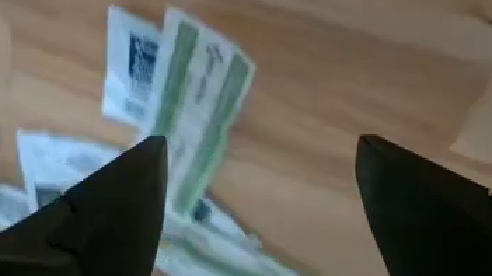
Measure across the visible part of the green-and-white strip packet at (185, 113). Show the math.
True size ~ 3.2 cm
Opposite edges: (151, 106), (230, 124)
Size in the image = sqrt((230 - 151)**2 + (124 - 106)**2) = 81 px
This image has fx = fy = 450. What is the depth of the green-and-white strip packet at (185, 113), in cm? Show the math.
Distance from the camera = focal length * true size / size in the image = 450 * 3.2 / 81 = 17.8 cm
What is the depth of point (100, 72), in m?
0.179
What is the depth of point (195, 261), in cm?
21.0
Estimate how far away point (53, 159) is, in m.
0.202
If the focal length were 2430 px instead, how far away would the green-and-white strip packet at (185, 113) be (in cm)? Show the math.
Distance from the camera = focal length * true size / size in the image = 2430 * 3.2 / 81 = 96.0 cm
